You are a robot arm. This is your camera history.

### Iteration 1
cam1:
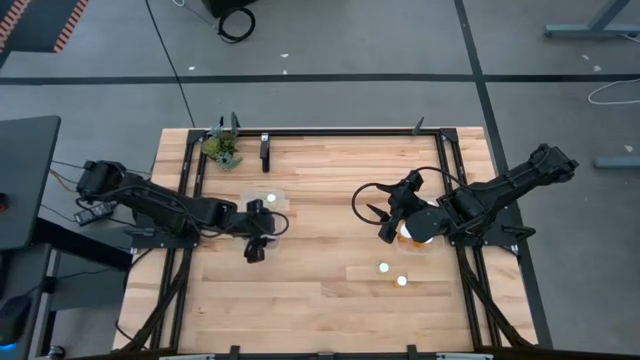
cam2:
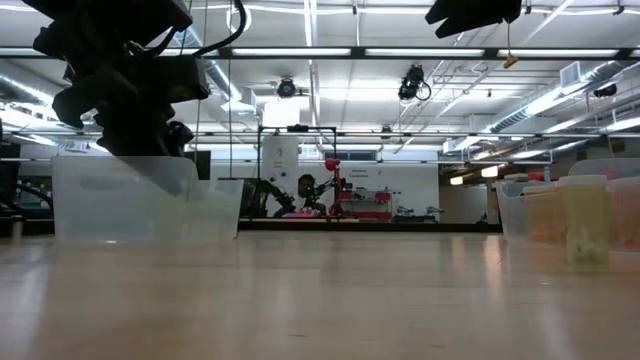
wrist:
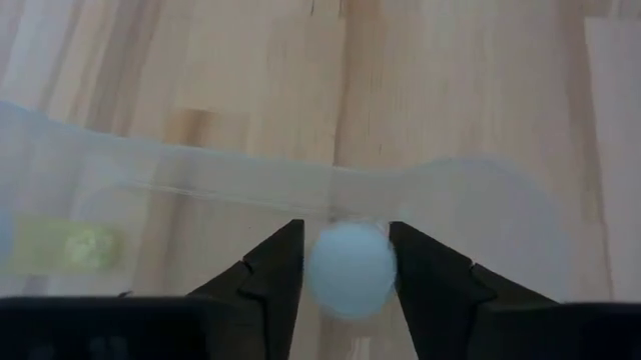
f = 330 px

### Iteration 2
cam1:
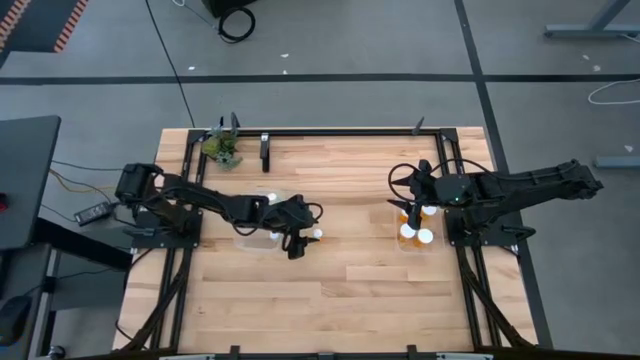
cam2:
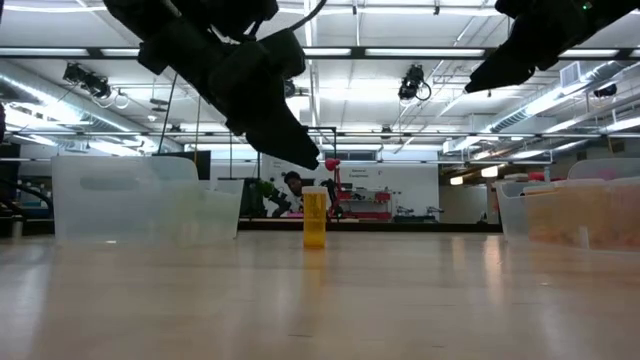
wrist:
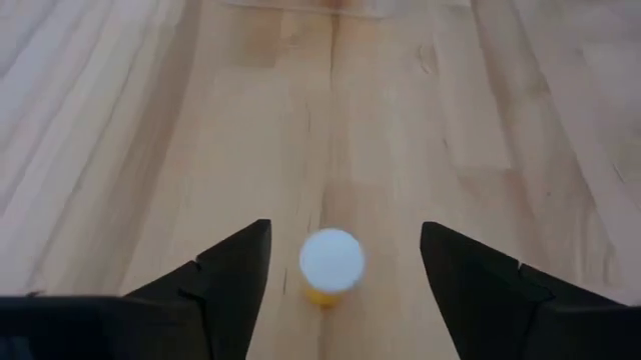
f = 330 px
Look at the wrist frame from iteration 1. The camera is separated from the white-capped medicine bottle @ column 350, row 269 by 0.090 m.
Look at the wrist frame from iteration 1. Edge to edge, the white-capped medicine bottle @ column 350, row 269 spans 0.026 m.
